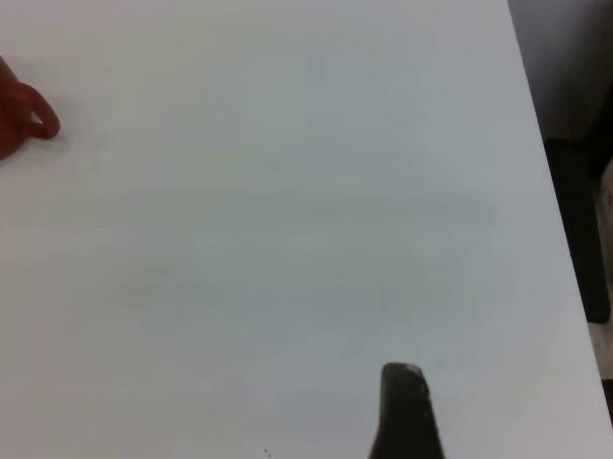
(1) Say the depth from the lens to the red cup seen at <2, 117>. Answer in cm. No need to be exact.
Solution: I'd say 53 cm.
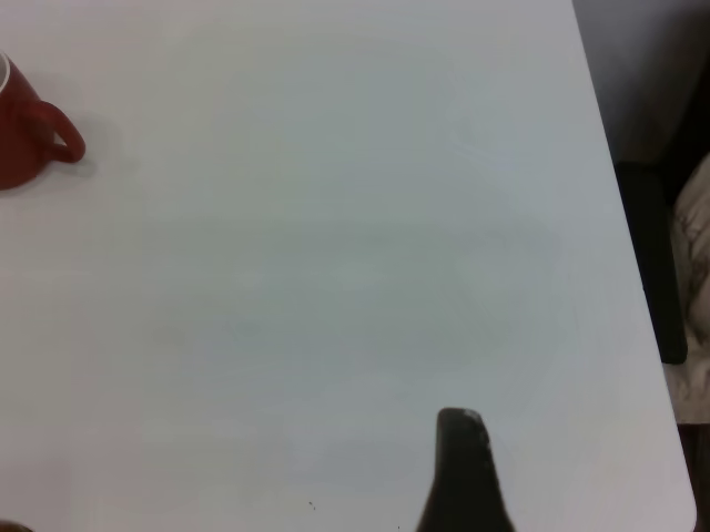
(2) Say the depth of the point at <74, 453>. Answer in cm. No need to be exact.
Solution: I'd say 47 cm.
